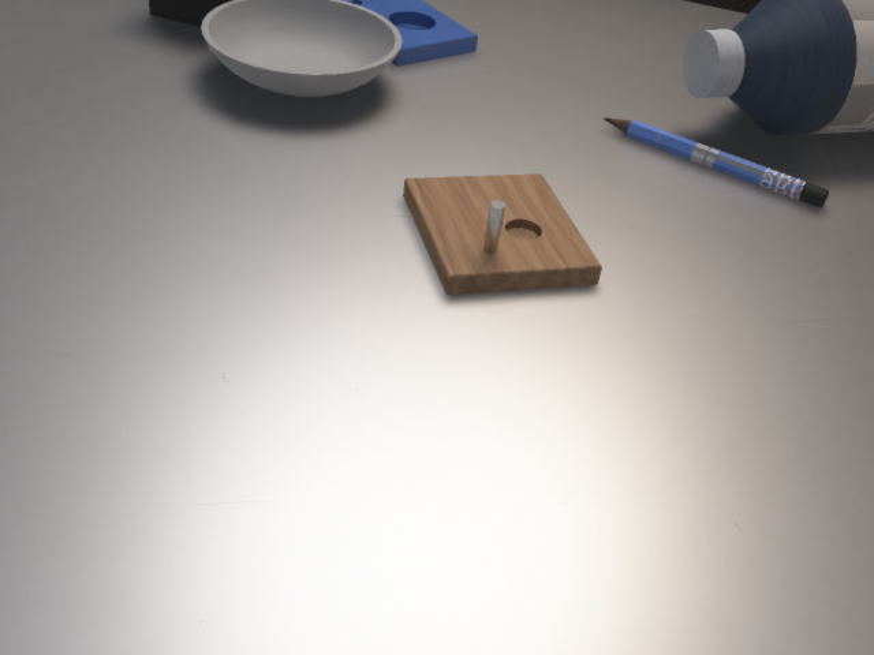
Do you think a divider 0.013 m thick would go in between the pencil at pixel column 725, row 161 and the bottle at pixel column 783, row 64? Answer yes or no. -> Yes
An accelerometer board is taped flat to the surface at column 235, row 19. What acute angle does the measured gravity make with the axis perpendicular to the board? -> 57°
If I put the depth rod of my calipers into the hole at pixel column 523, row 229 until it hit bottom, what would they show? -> 0.004 m
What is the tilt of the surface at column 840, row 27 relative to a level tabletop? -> 40°
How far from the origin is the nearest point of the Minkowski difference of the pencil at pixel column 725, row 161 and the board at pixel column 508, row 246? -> 0.070 m
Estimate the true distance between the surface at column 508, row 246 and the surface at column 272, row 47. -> 0.192 m
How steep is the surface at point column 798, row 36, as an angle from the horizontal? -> 51°
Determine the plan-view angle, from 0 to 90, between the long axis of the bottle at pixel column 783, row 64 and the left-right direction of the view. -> 17°
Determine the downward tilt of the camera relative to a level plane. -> 38°
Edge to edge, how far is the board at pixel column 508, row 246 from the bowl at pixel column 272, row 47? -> 0.067 m
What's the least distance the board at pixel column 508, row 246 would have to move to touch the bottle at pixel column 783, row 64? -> 0.098 m
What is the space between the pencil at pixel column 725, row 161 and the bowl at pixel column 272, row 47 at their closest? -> 0.099 m
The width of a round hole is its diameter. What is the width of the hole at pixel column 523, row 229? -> 0.014 m
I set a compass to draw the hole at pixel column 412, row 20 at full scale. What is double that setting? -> 0.025 m
